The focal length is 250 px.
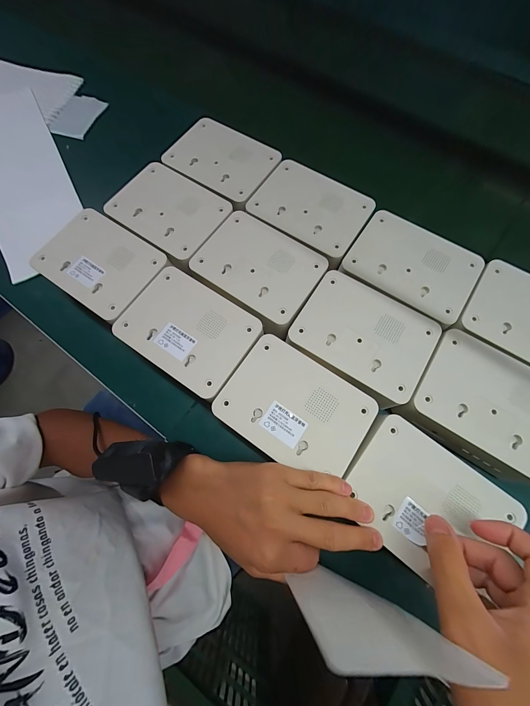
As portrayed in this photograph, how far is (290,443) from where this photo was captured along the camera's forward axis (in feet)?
0.80

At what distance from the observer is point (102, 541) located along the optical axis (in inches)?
10.63

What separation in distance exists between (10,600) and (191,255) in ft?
1.11

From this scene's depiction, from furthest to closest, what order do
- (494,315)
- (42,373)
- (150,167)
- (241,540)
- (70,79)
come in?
1. (42,373)
2. (70,79)
3. (150,167)
4. (494,315)
5. (241,540)

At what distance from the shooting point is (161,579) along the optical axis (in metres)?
0.33

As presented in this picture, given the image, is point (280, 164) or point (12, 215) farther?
point (12, 215)

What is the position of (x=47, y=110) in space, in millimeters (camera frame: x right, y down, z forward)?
(-367, -411, 430)

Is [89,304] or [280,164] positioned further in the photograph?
[280,164]

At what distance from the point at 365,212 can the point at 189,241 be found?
0.719 feet

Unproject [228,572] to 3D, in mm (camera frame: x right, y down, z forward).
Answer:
(-53, 325, 375)

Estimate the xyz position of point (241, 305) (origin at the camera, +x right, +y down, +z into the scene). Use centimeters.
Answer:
(-2.6, -5.3, 28.1)

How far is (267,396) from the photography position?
25.6 centimetres

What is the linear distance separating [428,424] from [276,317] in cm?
20.0

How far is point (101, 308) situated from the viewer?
0.28m

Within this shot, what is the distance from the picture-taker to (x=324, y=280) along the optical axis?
11.46 inches

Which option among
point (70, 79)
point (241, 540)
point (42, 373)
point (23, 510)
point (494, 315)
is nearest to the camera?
point (241, 540)

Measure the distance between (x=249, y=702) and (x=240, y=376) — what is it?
0.74 metres

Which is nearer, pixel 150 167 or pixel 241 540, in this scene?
pixel 241 540

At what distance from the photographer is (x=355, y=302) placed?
0.923ft

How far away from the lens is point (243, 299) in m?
0.28

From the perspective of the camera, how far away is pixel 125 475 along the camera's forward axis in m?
0.22

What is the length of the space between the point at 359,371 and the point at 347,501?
12.0 centimetres

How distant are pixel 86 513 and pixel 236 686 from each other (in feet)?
1.99
